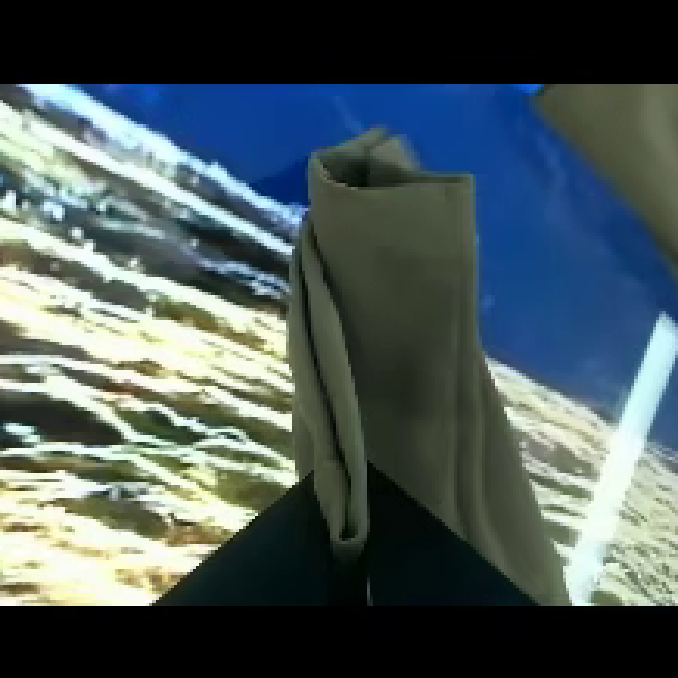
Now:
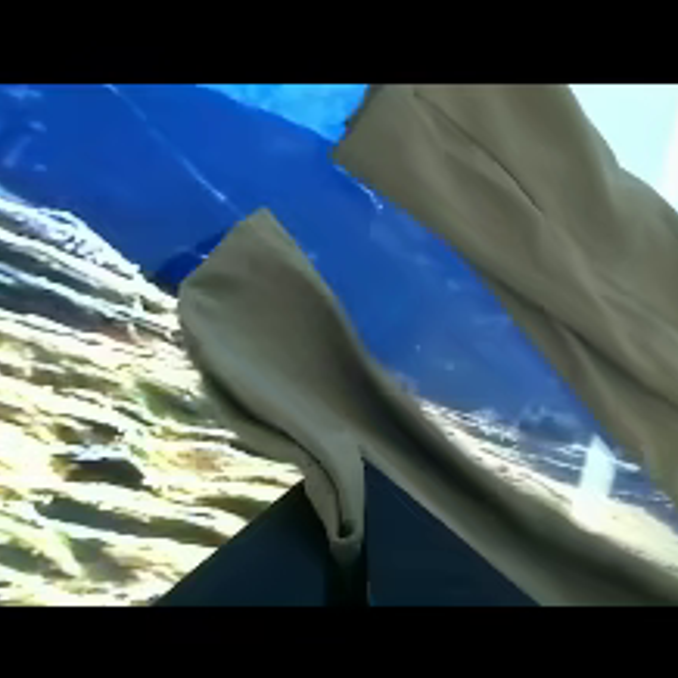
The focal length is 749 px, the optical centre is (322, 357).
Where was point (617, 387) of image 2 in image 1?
out of view
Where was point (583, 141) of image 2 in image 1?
out of view
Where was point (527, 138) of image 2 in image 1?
out of view
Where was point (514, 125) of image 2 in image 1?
out of view
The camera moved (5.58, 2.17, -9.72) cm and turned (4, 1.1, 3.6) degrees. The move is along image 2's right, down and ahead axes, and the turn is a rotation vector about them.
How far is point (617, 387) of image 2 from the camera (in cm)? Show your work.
Match in image 1: out of view, so can't triangulate
Depth by eye ~ 45.2 cm
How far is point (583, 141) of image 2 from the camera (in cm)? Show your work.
Match in image 1: out of view, so can't triangulate
Depth by eye ~ 41.6 cm
